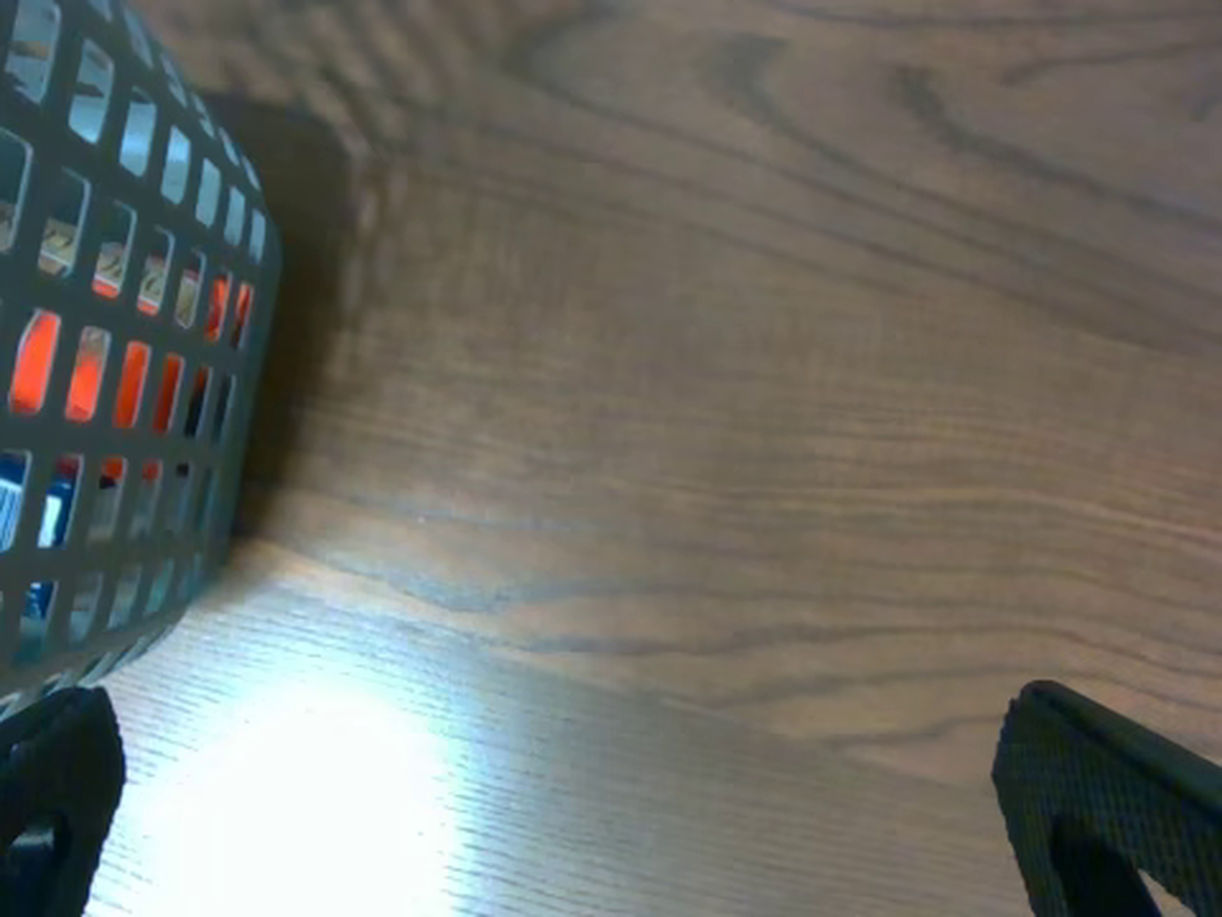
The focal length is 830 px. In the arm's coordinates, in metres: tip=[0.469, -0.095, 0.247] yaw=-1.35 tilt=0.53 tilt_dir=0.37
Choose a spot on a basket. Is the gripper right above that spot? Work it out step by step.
Basket: pixel (19, 258)
Spot straight below the gripper: (616, 593)
Gap right in the image ≈ -0.135 m
Gap up in the image ≈ 0.089 m
Image right, in the arm's axes = (cos(yaw), sin(yaw)) = (cos(-1.35), sin(-1.35)) = (0.219, -0.976)
Image up, in the arm's axes = (-sin(yaw), cos(yaw)) = (0.976, 0.219)
Move = gap right × image right + gap up × image up = -0.135 × (0.219, -0.976) + 0.089 × (0.976, 0.219) = (0.057, 0.151) m
New position = tip + move = (0.469, -0.095) + (0.057, 0.151) = (0.526, 0.056) m
Distance to move = √(0.057² + 0.151²) = 0.161 m
Lined up (within 0.02 m)? 0.161 ≥ 0.02, so no
